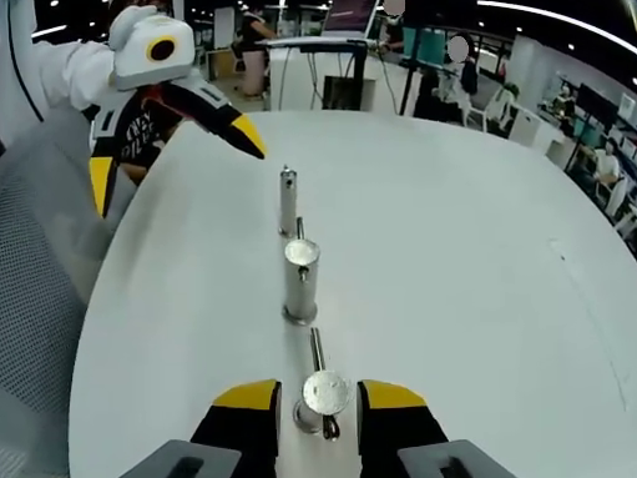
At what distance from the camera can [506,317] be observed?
7.69 inches

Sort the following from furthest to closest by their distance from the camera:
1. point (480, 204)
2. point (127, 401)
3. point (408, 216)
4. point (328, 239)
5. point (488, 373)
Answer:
point (480, 204) > point (408, 216) > point (328, 239) > point (488, 373) > point (127, 401)

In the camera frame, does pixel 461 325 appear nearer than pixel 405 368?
No

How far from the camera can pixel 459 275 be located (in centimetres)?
22.9

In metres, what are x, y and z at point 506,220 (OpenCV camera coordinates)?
(0.271, -0.034, 0.311)

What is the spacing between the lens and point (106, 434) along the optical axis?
0.318 ft

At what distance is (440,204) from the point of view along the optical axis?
1.027 feet

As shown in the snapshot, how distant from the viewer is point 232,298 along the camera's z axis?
19.3cm

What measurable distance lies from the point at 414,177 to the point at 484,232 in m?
0.12

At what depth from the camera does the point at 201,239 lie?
237mm

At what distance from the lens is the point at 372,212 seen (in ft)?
0.93

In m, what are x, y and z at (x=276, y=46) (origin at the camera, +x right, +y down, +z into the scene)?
(-0.089, -0.449, 0.490)

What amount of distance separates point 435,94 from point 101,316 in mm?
2431

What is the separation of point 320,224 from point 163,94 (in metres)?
0.22

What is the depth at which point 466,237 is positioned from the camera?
0.27 meters

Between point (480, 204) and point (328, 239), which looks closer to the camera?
point (328, 239)

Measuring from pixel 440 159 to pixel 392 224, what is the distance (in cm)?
24.1

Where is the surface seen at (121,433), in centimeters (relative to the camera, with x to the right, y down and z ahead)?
(-13.1, 12.6, 10.2)

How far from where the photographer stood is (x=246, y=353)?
0.16 m

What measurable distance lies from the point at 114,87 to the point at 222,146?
0.23 meters

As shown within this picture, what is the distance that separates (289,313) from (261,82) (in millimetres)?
3775

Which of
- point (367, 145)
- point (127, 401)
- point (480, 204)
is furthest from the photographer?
point (367, 145)

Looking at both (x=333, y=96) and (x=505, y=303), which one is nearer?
(x=505, y=303)
